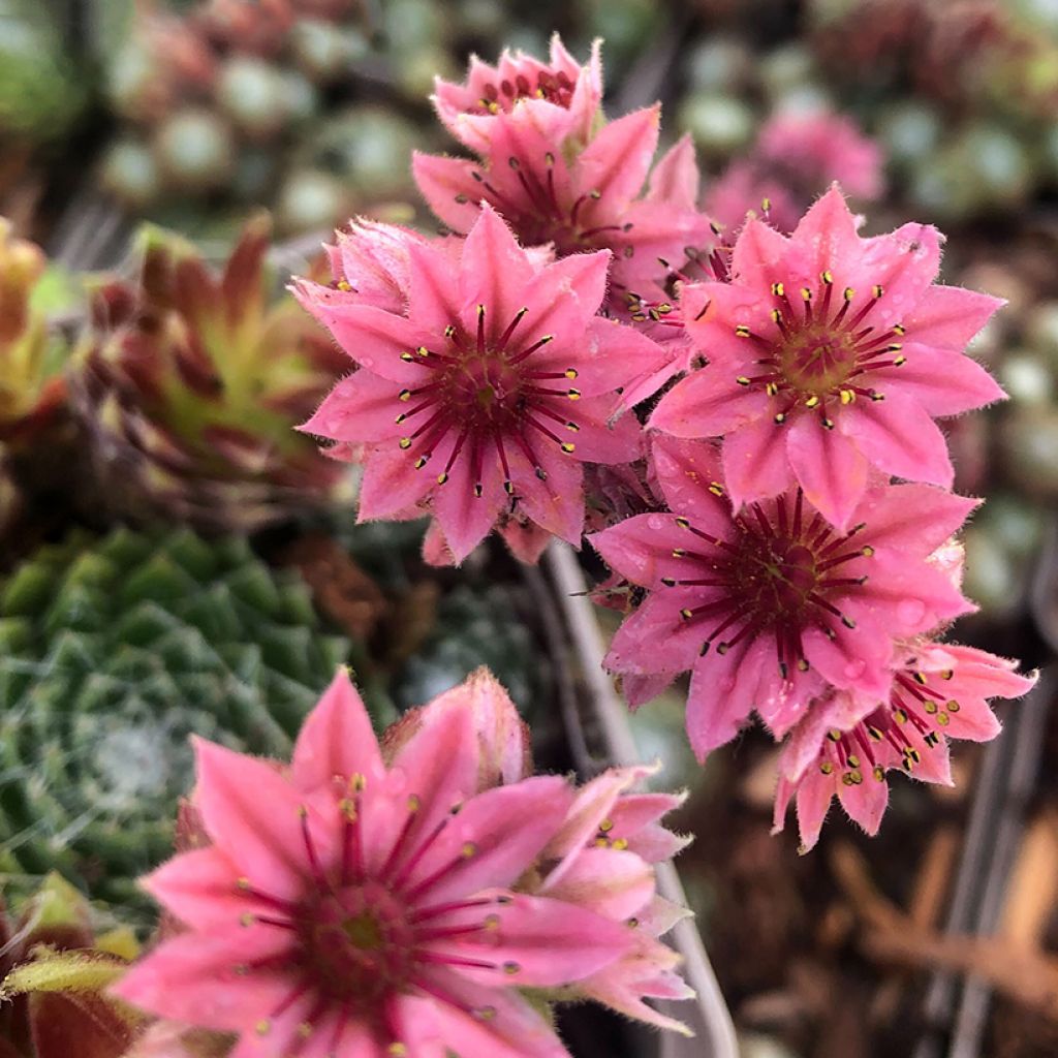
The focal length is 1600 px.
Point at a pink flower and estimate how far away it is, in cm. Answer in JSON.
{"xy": [774, 591], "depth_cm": 9.6}
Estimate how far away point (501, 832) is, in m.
0.086
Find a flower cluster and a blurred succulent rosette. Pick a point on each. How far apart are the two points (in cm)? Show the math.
Flower cluster: at (735, 432), depth ≈ 9.1 cm
Blurred succulent rosette: at (203, 390), depth ≈ 12.8 cm
Offset across the image ≈ 3.8 cm
Depth offset = 12.8 − 9.1 = 3.7 cm
Total distance = √(offset across the image² + depth offset²) = √(3.8² + 3.7²) = 5.3 cm
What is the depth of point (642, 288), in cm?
10.2
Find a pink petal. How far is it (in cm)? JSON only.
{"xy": [540, 943], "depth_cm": 8.3}
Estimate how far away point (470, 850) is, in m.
0.085
